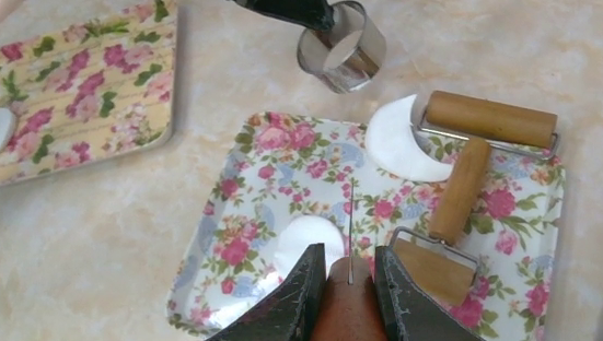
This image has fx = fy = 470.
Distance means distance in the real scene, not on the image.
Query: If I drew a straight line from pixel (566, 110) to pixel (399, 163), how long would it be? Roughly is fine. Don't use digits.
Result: one hundred fifty-one millimetres
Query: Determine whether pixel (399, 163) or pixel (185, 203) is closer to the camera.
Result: pixel (399, 163)
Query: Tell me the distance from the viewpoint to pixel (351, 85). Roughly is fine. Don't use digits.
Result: four hundred twenty millimetres
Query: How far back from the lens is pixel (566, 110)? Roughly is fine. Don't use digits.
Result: three hundred eighty-two millimetres
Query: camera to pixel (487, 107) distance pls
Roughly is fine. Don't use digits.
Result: three hundred seventy-seven millimetres
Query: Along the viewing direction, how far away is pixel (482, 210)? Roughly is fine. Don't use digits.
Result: three hundred sixty-six millimetres
